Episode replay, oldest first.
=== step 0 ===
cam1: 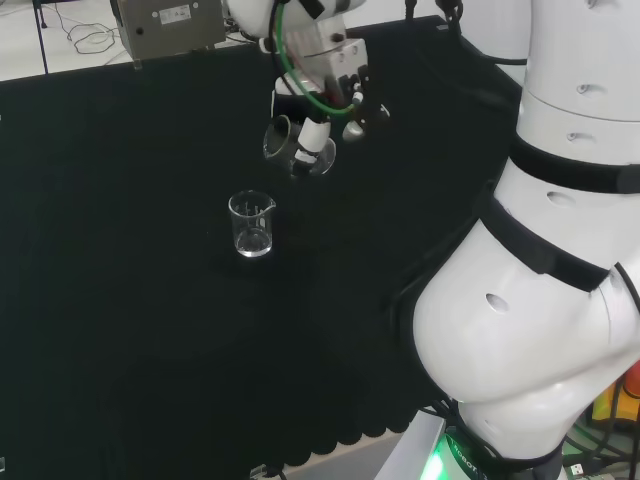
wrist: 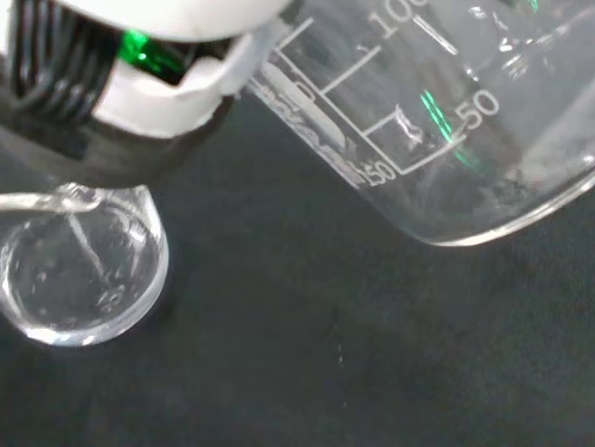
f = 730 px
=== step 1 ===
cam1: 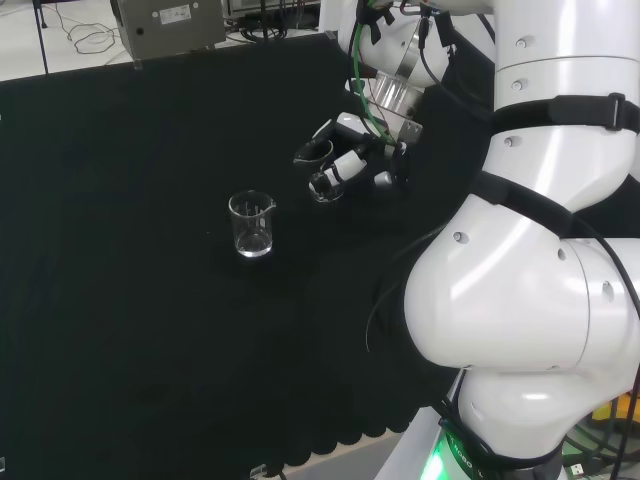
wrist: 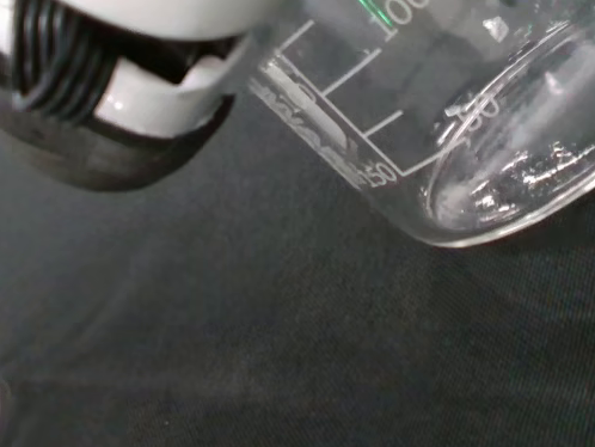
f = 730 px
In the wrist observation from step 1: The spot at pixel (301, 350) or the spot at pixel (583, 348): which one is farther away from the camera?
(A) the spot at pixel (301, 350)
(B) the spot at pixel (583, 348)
A

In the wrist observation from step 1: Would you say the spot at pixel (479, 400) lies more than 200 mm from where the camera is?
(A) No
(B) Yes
A

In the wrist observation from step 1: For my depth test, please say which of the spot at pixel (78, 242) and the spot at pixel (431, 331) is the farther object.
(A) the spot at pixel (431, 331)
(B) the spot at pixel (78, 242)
B

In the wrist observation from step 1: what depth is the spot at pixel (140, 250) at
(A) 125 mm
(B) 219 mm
B

